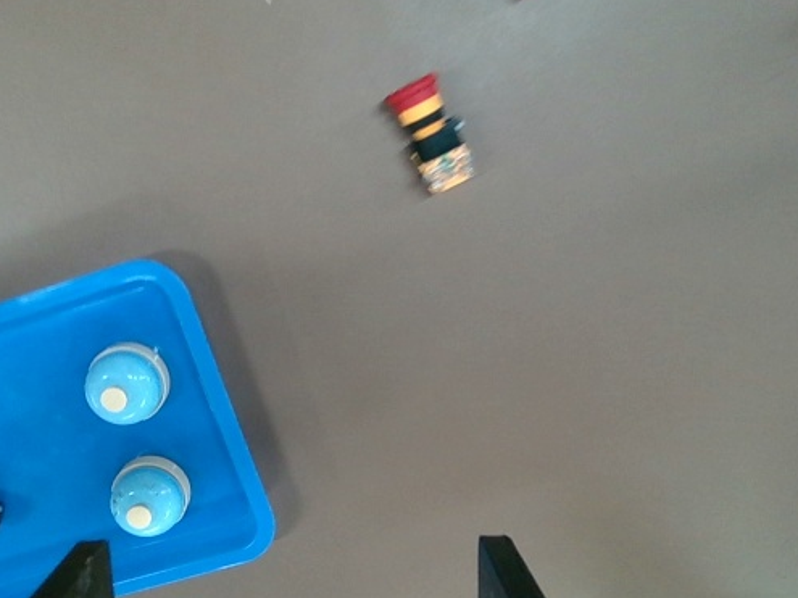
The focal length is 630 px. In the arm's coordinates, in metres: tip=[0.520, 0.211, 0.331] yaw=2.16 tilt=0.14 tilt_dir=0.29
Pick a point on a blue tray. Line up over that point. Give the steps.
Blue tray: pixel (21, 442)
Going straight down, the gripper lands at: (334, 294)
Error right in the picture ≈ -0.265 m
Error up in the picture ≈ -0.126 m
Picture right, in the arm's axes = (cos(yaw), sin(yaw)) = (cos(2.16), sin(2.16)) = (-0.556, 0.831)
Picture up, in the arm's axes = (-sin(yaw), cos(yaw)) = (-0.831, -0.556)
Move = error right × picture right + error up × picture up = -0.265 × (-0.556, 0.831) + (-0.126) × (-0.831, -0.556) = (0.252, -0.150) m
New position = tip + move = (0.520, 0.211) + (0.252, -0.150) = (0.772, 0.061) m
Distance to move = √(0.252² + (-0.150)²) = 0.293 m
Lined up before moving (within 0.02 m)? 0.293 ≥ 0.02, so no
